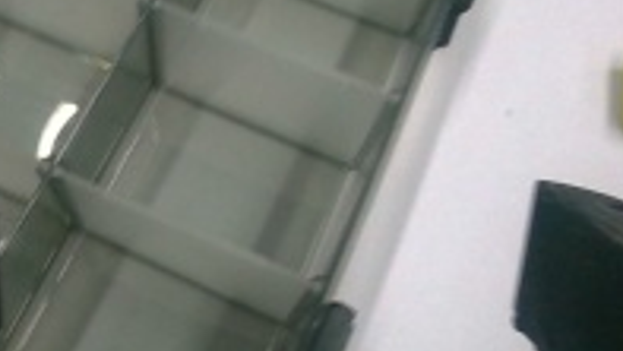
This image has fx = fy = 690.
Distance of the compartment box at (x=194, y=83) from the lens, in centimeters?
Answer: The compartment box at (x=194, y=83) sits about 18.9 cm away.
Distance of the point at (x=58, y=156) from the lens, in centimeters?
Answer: The point at (x=58, y=156) sits about 14.4 cm away.
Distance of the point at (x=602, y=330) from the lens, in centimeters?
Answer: The point at (x=602, y=330) sits about 8.3 cm away.
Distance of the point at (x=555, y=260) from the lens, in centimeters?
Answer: The point at (x=555, y=260) sits about 9.0 cm away.
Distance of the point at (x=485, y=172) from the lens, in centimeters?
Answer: The point at (x=485, y=172) sits about 20.9 cm away.
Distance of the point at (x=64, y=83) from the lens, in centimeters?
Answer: The point at (x=64, y=83) sits about 19.3 cm away.
